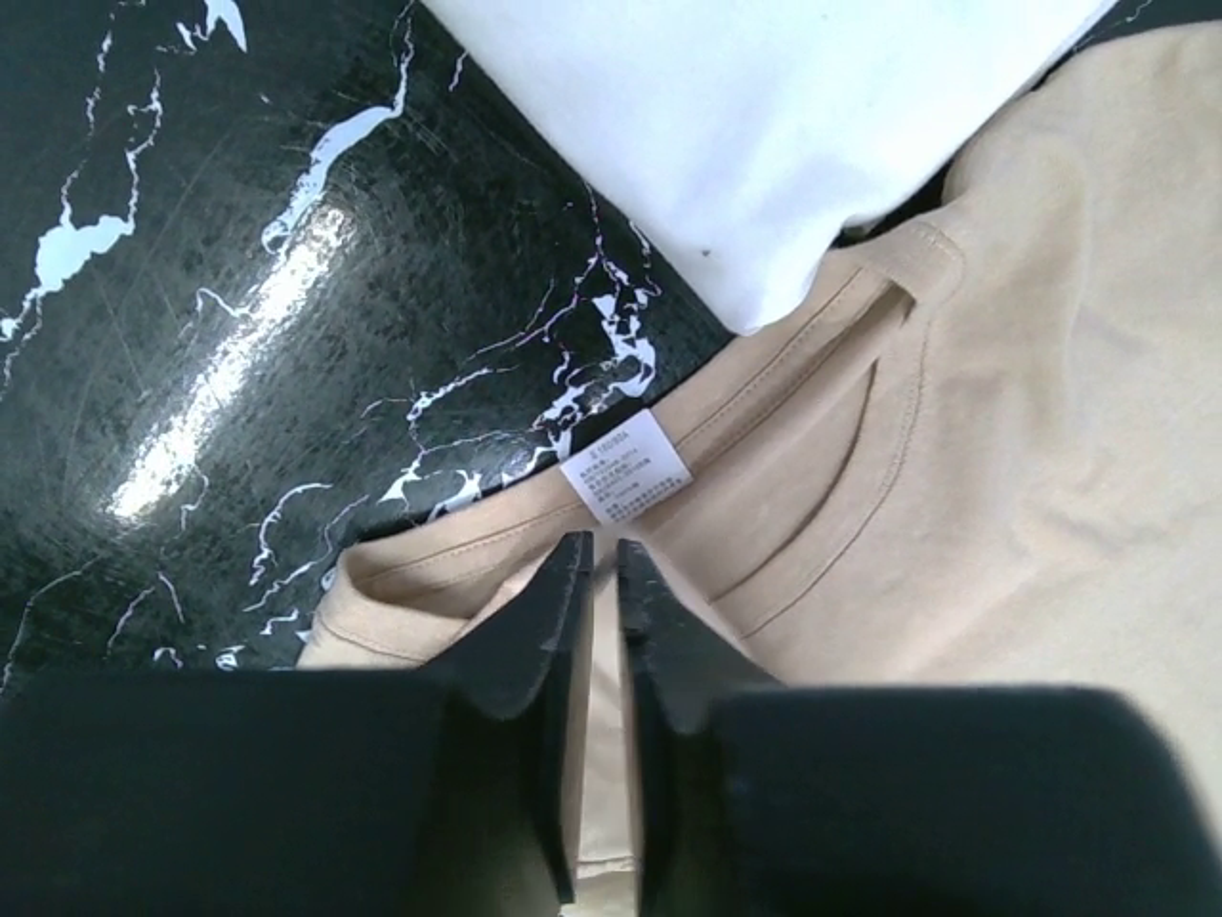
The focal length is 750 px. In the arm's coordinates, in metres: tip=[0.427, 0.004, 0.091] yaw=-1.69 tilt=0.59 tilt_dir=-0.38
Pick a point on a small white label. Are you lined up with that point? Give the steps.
Small white label: pixel (627, 465)
Where the gripper would land: (566, 462)
Gap right in the image ~ 0.018 m
Gap up in the image ~ -0.002 m
Image right, in the arm's axes = (cos(yaw), sin(yaw)) = (cos(-1.69), sin(-1.69)) = (-0.119, -0.993)
Image up, in the arm's axes = (-sin(yaw), cos(yaw)) = (0.993, -0.119)
Move = gap right * image right + gap up * image up = 0.018 * (-0.119, -0.993) + (-0.002) * (0.993, -0.119) = (-0.004, -0.018) m
Target = tip + move = (0.427, 0.004) + (-0.004, -0.018) = (0.423, -0.014) m
Length of the move = sqrt((-0.004)**2 + (-0.018)**2) = 0.018 m
Lined up (within 0.02 m)? 0.018 < 0.02, so yes
